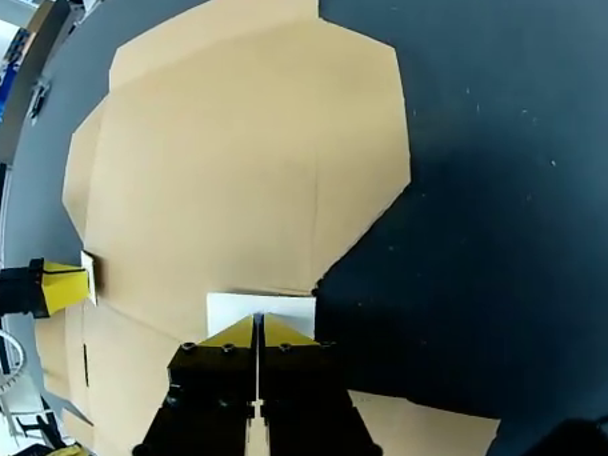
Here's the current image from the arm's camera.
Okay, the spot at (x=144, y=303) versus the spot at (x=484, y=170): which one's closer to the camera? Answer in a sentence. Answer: Of the spot at (x=144, y=303) and the spot at (x=484, y=170), nearest the camera position is the spot at (x=484, y=170).
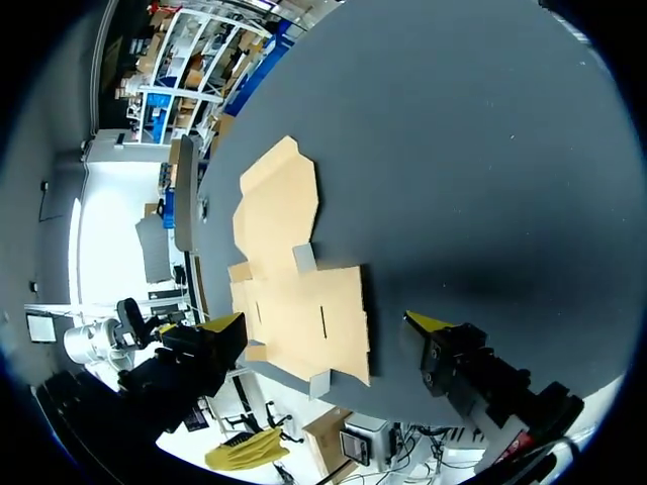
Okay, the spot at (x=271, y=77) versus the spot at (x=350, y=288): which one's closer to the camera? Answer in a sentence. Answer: Of the spot at (x=271, y=77) and the spot at (x=350, y=288), nearest the camera position is the spot at (x=350, y=288).
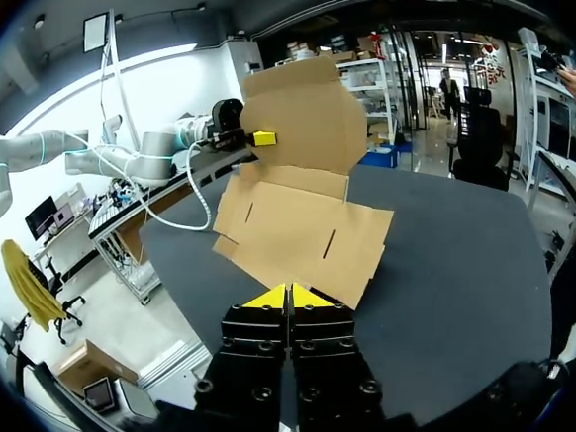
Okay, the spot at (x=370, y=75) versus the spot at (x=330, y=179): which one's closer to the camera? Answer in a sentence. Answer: Of the spot at (x=370, y=75) and the spot at (x=330, y=179), nearest the camera position is the spot at (x=330, y=179).
